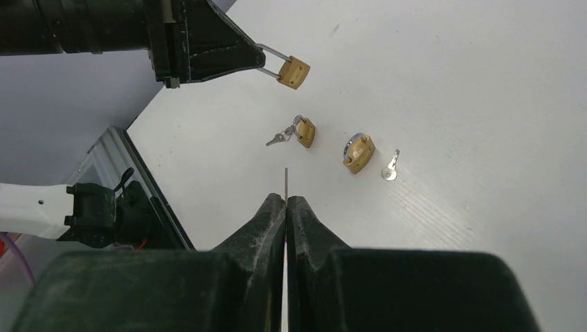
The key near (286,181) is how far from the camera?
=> 449 millimetres.
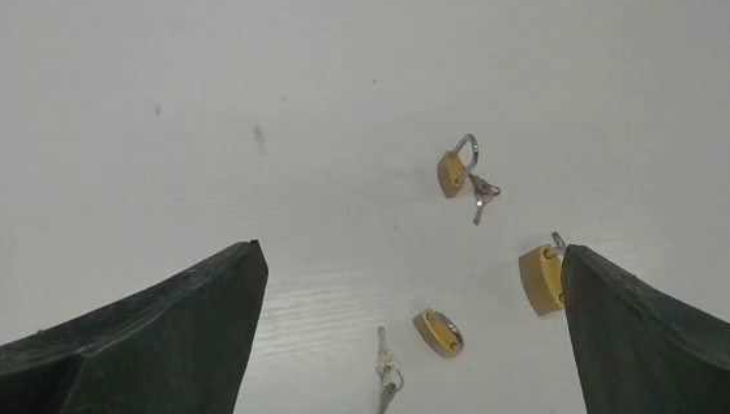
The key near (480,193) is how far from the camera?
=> 445 millimetres.
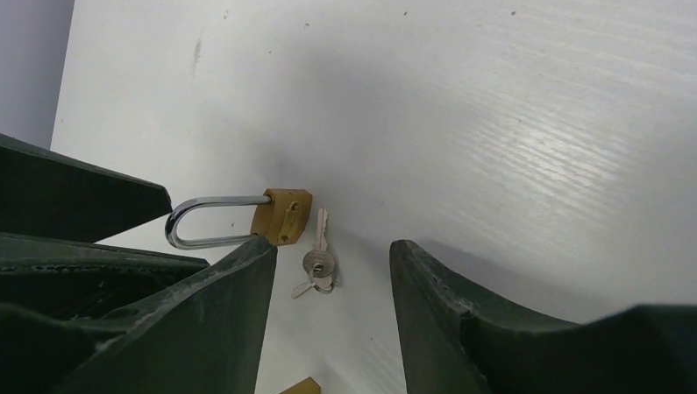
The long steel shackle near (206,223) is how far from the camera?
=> 253 millimetres.
